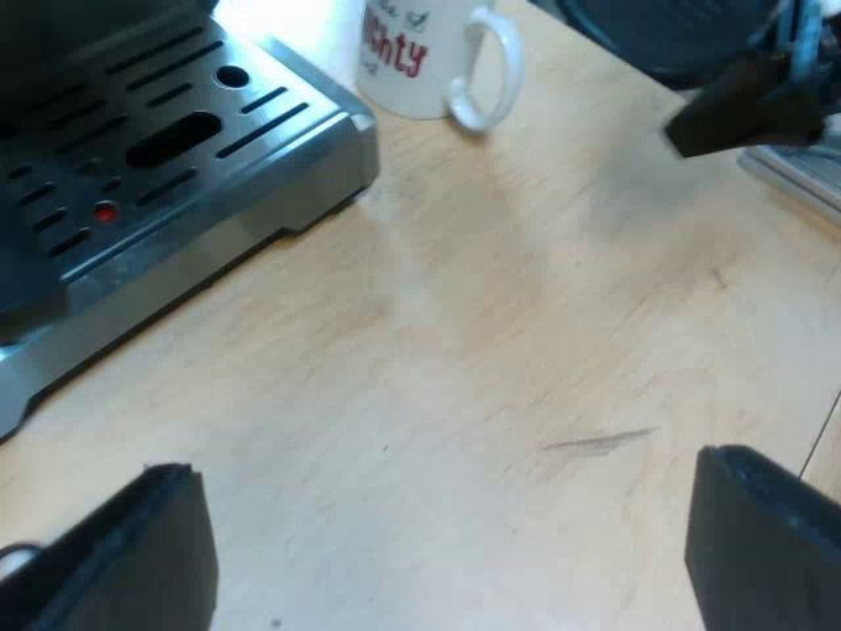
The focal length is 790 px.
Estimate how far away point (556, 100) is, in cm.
57.5
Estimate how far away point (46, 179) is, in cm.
36.1
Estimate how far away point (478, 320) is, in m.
0.443
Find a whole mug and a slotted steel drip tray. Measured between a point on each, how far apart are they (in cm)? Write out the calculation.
Whole mug: at (418, 53), depth ≈ 48.8 cm
Slotted steel drip tray: at (162, 154), depth ≈ 39.7 cm
Gap across the image ≈ 15.0 cm
Depth gap = 48.8 - 39.7 = 9.1 cm
Total distance = sqrt(gap across the image^2 + depth gap^2) = sqrt(15.0^2 + 9.1^2) = 17.5 cm
